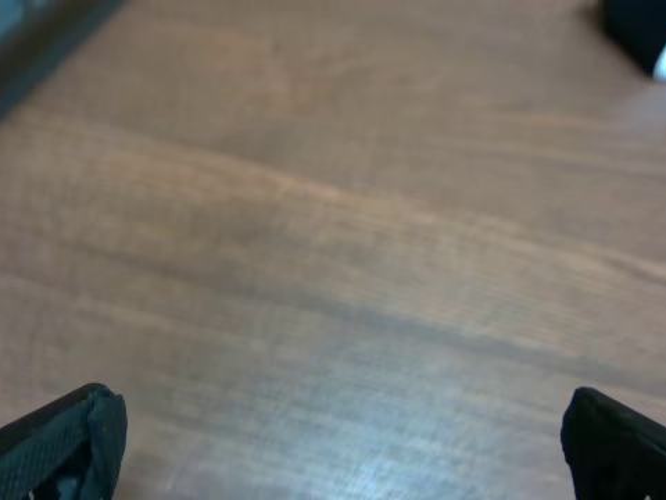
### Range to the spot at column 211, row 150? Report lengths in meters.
0.243 m

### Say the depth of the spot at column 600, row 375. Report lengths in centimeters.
19.7 cm

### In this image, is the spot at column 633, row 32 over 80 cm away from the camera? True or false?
False

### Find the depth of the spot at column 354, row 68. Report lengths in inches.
12.4 in

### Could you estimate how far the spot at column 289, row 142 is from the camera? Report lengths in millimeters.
256 mm

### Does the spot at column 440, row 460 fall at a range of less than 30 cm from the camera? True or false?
True

